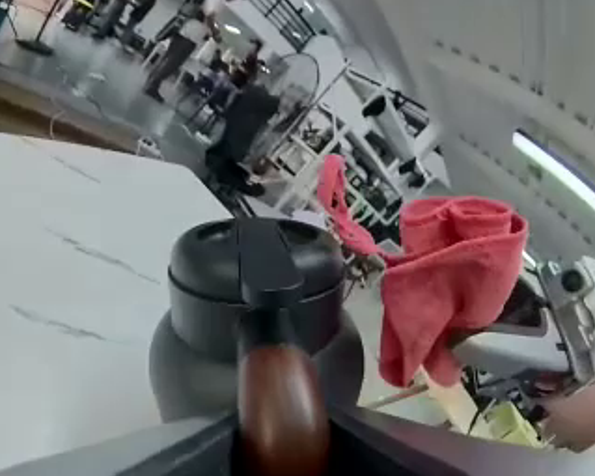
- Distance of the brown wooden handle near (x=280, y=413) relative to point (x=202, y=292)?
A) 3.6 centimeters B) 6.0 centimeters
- B
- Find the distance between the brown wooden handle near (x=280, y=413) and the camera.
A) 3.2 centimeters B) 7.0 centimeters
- B
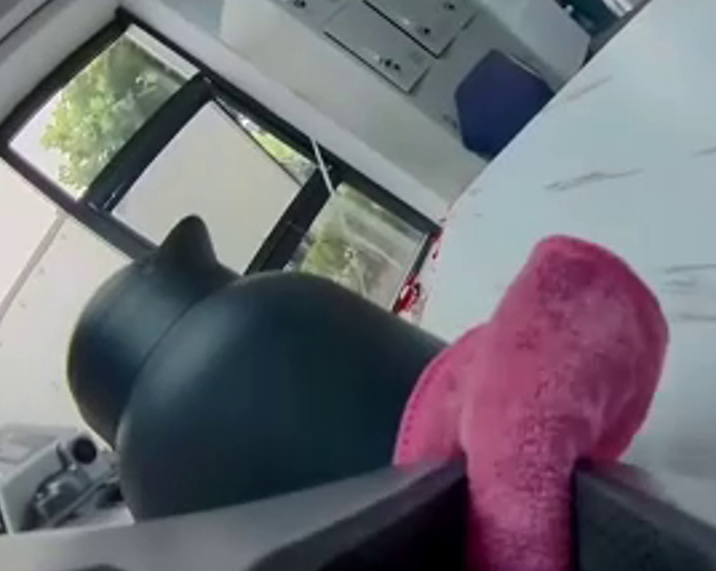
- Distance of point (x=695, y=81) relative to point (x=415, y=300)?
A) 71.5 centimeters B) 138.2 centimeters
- B
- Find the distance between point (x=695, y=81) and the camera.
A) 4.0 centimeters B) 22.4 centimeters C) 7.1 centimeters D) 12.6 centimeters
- B
